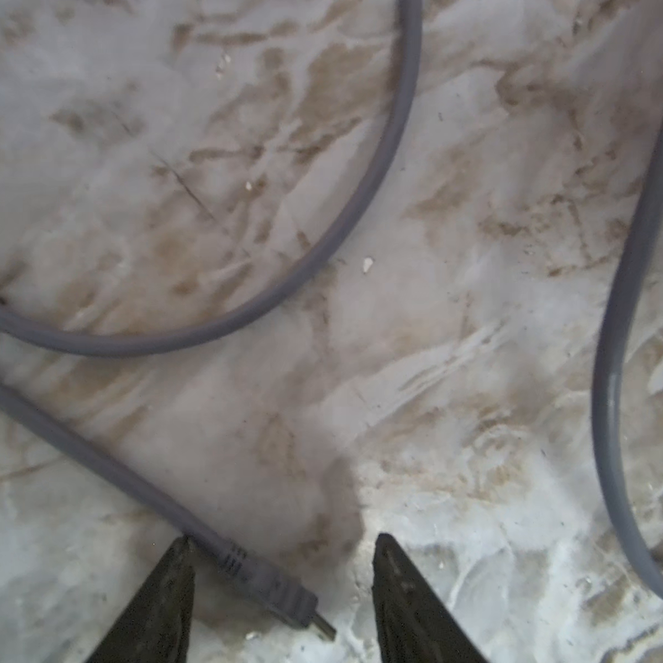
1. In the camera's picture, would you move the gripper up or down to point at the small plug seen at column 278, row 590?
down
